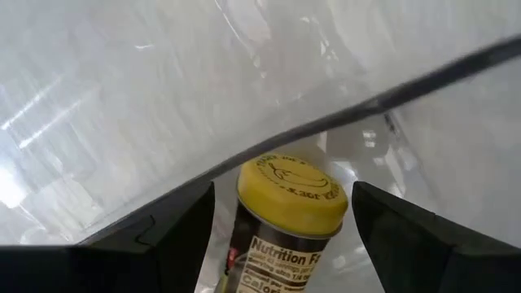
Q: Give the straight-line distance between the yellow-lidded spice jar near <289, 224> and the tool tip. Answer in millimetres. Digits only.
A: 22
